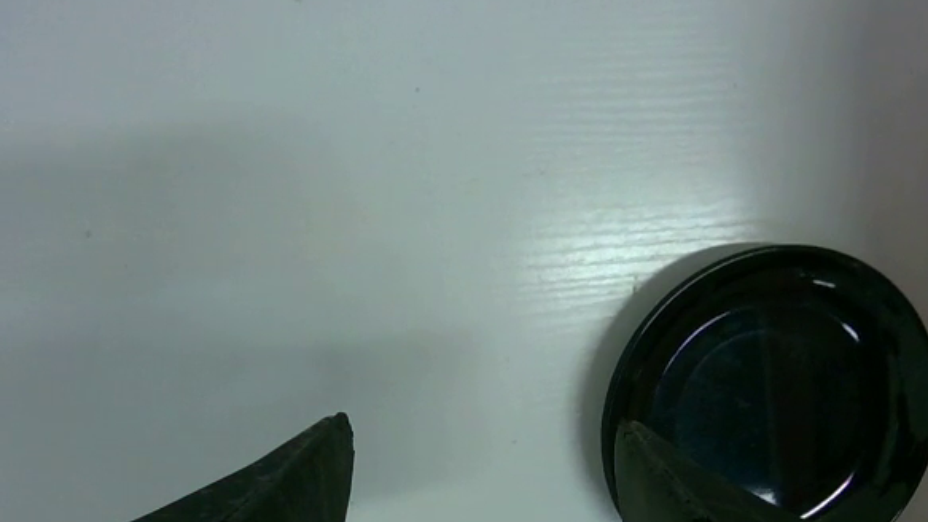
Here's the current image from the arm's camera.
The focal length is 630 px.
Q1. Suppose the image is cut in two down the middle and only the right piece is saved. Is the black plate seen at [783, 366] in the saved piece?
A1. Yes.

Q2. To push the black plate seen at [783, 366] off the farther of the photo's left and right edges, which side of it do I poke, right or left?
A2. Right.

